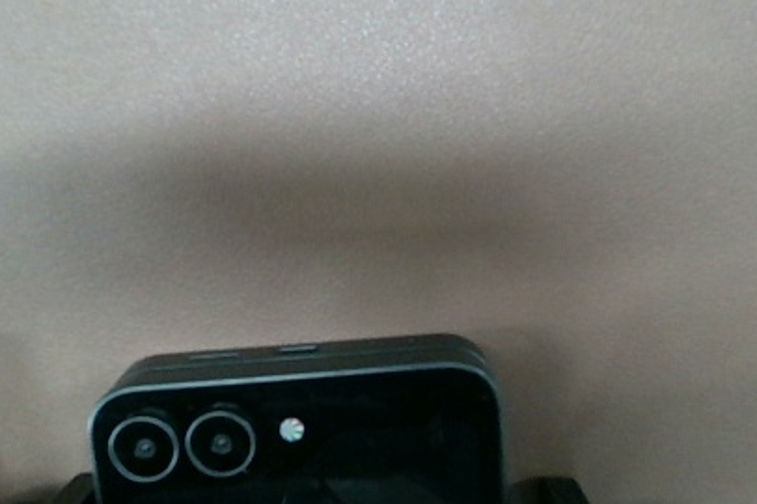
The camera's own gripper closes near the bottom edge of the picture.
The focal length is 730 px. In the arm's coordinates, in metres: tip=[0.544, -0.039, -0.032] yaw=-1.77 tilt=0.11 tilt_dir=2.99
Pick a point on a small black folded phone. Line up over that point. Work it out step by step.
Small black folded phone: pixel (302, 499)
Going straight down, the gripper lands at: (324, 488)
Offset right in the image ~ 0.000 m
Offset up in the image ~ 0.021 m
Image right, in the arm's axes = (cos(yaw), sin(yaw)) = (cos(-1.77), sin(-1.77)) = (-0.198, -0.980)
Image up, in the arm's axes = (-sin(yaw), cos(yaw)) = (0.980, -0.198)
Move = offset right * image right + offset up * image up = 0.000 * (-0.198, -0.980) + 0.021 * (0.980, -0.198) = (0.021, -0.004) m
New position = tip + move = (0.544, -0.039) + (0.021, -0.004) = (0.565, -0.043) m
Distance to move = sqrt(0.021**2 + (-0.004)**2) = 0.021 m
Already lined up (within 0.02 m)? 0.021 >= 0.02, so no
